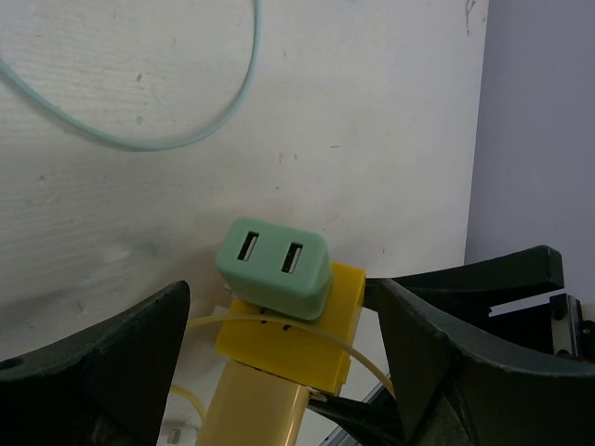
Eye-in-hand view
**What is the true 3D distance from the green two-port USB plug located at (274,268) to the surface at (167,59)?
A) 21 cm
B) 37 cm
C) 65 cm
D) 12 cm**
D) 12 cm

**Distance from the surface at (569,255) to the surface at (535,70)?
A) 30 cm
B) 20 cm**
A) 30 cm

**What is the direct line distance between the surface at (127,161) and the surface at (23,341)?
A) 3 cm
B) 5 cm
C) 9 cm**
C) 9 cm

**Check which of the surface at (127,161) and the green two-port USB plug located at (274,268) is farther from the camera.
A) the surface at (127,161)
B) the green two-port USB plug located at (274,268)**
A) the surface at (127,161)

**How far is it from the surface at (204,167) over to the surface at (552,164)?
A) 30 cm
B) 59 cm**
B) 59 cm

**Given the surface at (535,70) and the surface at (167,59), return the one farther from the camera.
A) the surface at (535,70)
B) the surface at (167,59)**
A) the surface at (535,70)

